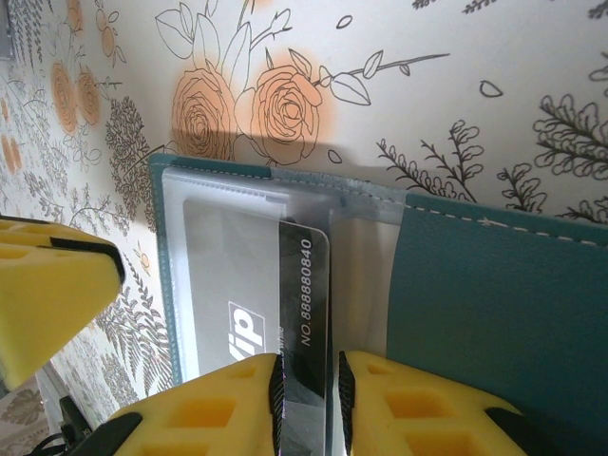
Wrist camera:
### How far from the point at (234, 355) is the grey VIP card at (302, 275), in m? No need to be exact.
Looks like 0.04 m.

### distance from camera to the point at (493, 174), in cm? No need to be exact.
Looks like 7 cm.

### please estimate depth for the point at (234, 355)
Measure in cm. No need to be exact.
It's about 11 cm away.

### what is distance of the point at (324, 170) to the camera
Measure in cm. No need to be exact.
10 cm from the camera.

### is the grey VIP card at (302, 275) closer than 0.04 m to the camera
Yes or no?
no

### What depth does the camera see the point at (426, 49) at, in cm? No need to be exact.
It's roughly 7 cm from the lens.

